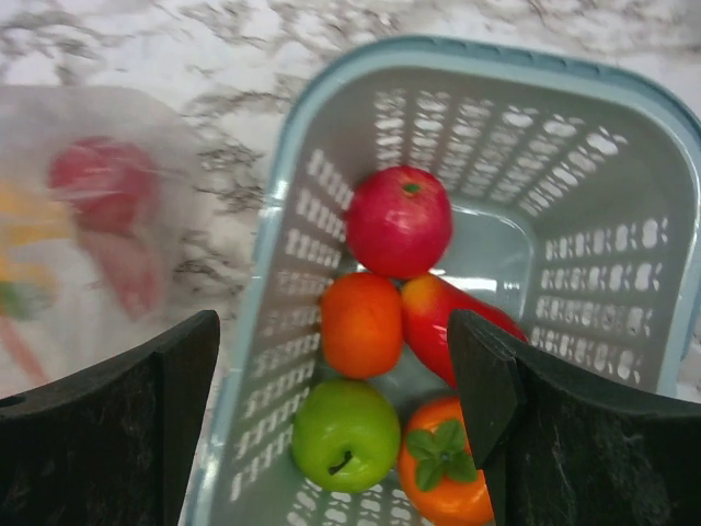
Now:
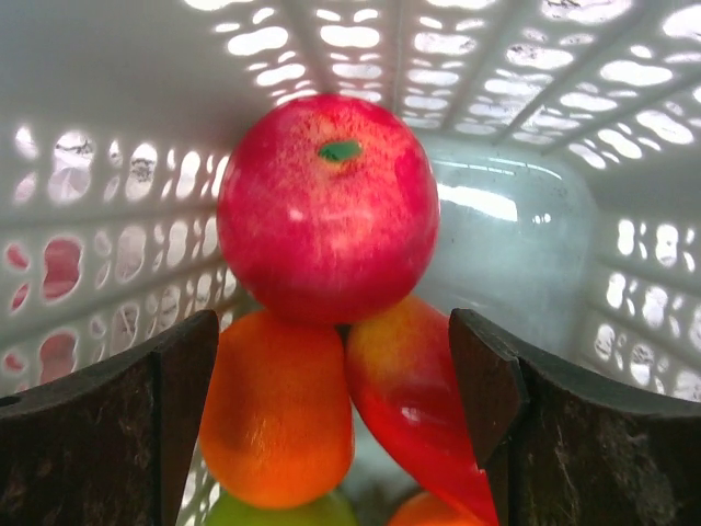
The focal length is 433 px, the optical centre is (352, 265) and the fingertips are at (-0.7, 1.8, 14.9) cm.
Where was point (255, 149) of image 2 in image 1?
[373, 185]
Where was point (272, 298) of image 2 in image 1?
[370, 255]
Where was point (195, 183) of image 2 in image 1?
[341, 199]
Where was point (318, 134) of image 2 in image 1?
[403, 180]
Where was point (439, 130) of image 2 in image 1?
[454, 192]
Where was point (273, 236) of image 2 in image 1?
[377, 221]
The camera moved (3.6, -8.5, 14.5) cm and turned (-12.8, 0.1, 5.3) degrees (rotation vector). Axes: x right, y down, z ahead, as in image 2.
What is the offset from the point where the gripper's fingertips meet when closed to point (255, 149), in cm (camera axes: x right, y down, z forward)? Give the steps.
Same point in image 1: (373, 185)
Lens distortion: small
With the camera's turn undone = (373, 185) rotated by (12.8, -0.1, -5.3) degrees = (361, 77)
Shift in x = 361 - 255 = 106 px
Pixels from centre = 361 - 352 = 9 px
Depth = (focal length * move right - pixels from centre * move ahead) / shift = (433 * 3.6 - 9 * 14.5) / 106 = (1558.8 - 130.5) / 106 = 1428.3 / 106 = 13.5 cm
Right of the camera = (x - centre x) * depth / focal length = (255 - 352) * 13.5 / 433 = -3.0 cm
Down from the camera = (y - centre y) * depth / focal length = (149 - 265) * 13.5 / 433 = -3.6 cm
Offset = (right, down, depth) - fingertips = (-3.0, -3.6, 13.5) - (-0.7, 1.8, 14.9) = (-2.3, -5.4, -1.4) cm
Between the fingers? no
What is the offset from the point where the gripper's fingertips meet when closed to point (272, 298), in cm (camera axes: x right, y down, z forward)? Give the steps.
Same point in image 1: (370, 255)
Lens distortion: small
With the camera's turn undone = (370, 255) rotated by (12.8, -0.1, -5.3) degrees = (364, 155)
Shift in y = 155 - 298 = -143 px
Pixels from centre = 155 - 265 = -110 px
Depth = (focal length * move down - pixels from centre * move ahead) / shift = (433 * (-8.5) - (-110) * 14.5) / (-143) = (-3680.5 - (-1595)) / (-143) = -2085.5 / (-143) = 14.6 cm
Right of the camera = (x - centre x) * depth / focal length = (272 - 352) * 14.6 / 433 = -2.7 cm
Down from the camera = (y - centre y) * depth / focal length = (298 - 265) * 14.6 / 433 = 1.1 cm
Offset = (right, down, depth) - fingertips = (-2.7, 1.1, 14.6) - (-0.7, 1.8, 14.9) = (-2.0, -0.7, -0.3) cm
Between the fingers? maybe
